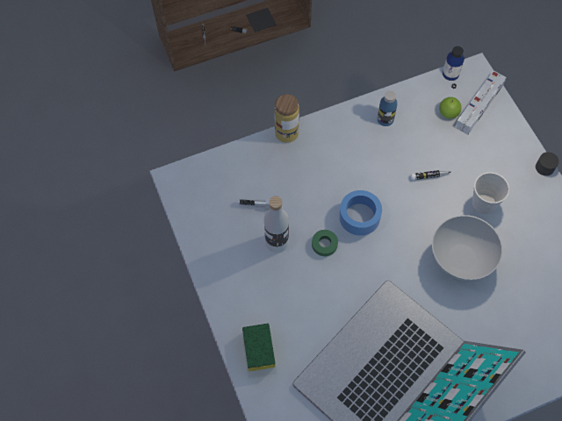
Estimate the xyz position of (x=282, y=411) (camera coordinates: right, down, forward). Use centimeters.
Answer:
(0.3, 46.9, 186.5)

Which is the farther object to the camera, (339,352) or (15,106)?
(15,106)

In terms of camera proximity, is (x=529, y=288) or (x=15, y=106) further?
(x=15, y=106)

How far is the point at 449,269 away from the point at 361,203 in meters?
0.284

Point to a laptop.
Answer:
[402, 367]

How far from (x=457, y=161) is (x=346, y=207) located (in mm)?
344

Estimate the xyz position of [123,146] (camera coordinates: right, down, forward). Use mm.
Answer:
(-630, -255, 3207)

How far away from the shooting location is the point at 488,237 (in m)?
2.014

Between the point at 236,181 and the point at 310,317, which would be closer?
the point at 310,317

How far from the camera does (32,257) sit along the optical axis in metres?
2.999

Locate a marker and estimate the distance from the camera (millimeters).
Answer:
[428,174], 2118 millimeters

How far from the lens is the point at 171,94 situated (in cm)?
331.6

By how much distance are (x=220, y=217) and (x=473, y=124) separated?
729 mm

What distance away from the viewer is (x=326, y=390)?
187.4cm

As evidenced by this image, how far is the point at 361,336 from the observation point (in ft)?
6.334

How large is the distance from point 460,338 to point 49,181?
6.077ft

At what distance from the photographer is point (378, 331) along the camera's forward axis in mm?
1935

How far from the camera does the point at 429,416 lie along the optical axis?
1763 millimetres

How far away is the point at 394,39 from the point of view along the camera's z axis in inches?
135.05
